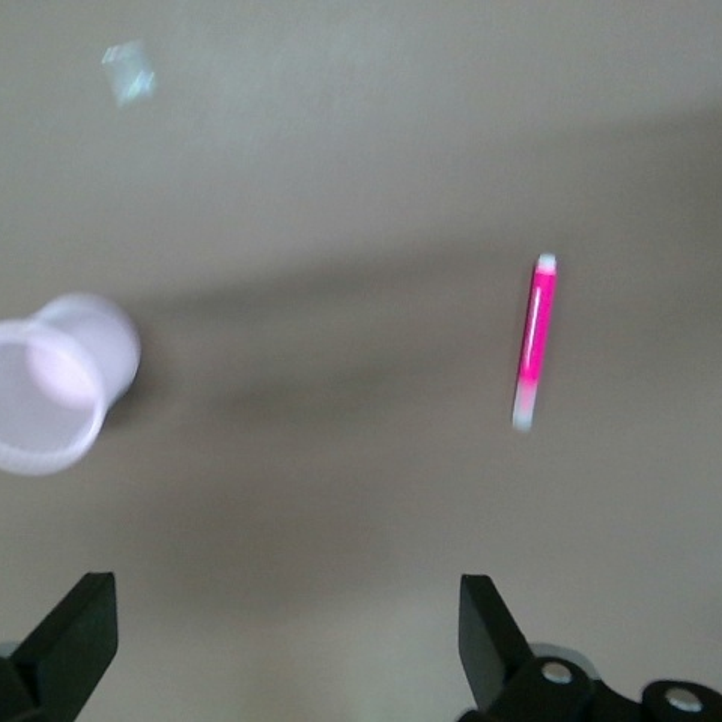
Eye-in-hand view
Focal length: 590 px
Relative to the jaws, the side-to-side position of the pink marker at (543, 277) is 17.0 cm right.
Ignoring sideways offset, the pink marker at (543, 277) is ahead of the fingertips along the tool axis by 27.5 cm.
